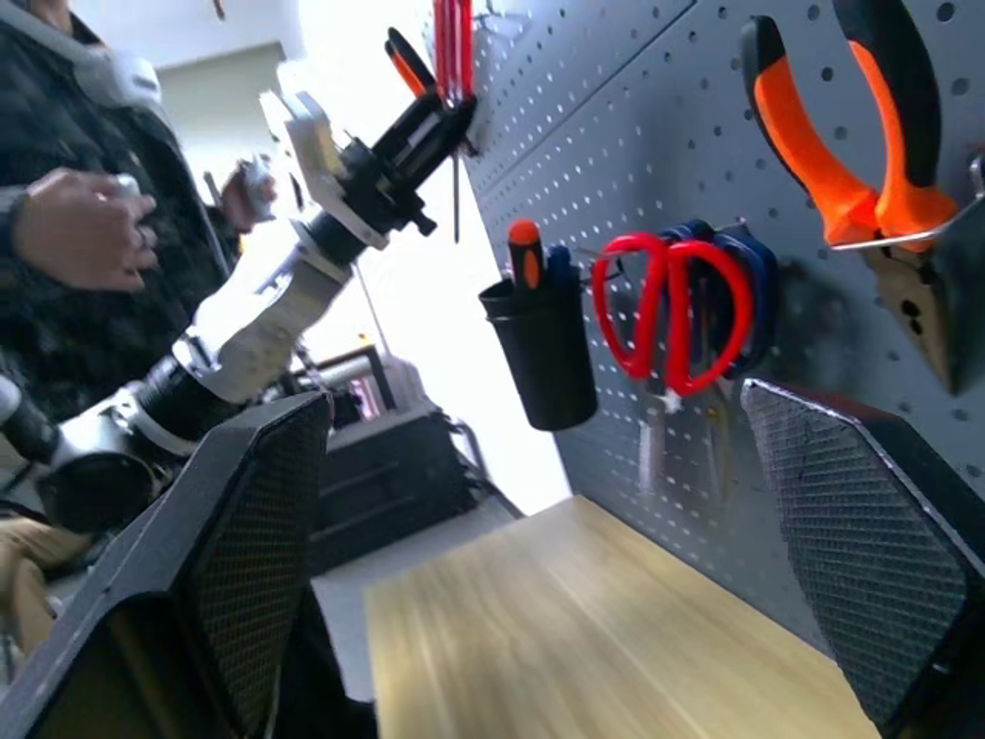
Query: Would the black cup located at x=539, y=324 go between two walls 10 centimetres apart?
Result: yes
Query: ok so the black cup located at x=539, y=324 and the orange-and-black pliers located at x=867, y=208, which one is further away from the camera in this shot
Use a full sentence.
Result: Looking at the black cup located at x=539, y=324 and the orange-and-black pliers located at x=867, y=208, the one further back is the black cup.
